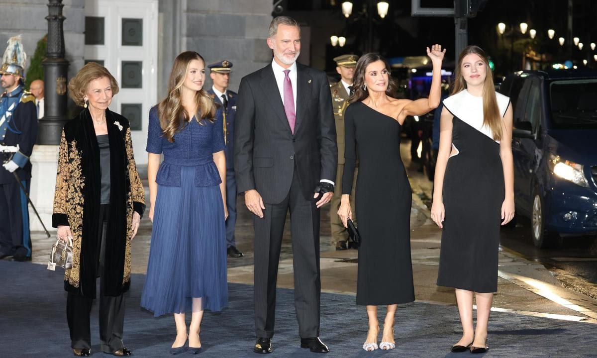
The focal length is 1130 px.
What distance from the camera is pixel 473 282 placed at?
24.4ft

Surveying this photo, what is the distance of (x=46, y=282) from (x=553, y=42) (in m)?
60.6

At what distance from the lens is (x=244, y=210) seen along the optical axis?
16438mm

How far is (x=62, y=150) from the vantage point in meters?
7.31

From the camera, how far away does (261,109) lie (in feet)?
24.4

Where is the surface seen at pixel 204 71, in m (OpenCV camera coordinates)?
(-0.62, -0.71, 7.47)

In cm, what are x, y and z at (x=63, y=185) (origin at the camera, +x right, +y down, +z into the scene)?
(-151, 4, 728)

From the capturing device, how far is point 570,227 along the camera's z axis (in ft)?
39.4

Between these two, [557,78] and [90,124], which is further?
[557,78]

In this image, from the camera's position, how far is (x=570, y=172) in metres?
12.0

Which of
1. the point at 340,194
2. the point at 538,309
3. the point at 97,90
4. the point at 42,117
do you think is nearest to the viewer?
the point at 97,90

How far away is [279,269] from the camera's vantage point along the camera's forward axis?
11016 millimetres

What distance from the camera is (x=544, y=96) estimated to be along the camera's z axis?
1294 centimetres

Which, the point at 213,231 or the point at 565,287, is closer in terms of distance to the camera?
the point at 213,231

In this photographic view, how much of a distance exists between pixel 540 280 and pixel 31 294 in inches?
181

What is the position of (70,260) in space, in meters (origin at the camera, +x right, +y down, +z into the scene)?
(-1.47, 0.52, 7.31)

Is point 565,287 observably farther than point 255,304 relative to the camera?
Yes

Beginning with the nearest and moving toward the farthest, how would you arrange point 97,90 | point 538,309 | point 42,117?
1. point 97,90
2. point 538,309
3. point 42,117

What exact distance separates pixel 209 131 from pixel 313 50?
67.3m

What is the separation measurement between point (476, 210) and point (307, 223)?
3.65 feet

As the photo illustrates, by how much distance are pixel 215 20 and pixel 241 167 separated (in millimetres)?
12711

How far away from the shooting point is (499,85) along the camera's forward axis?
15.9 metres

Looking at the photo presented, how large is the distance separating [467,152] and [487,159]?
133mm
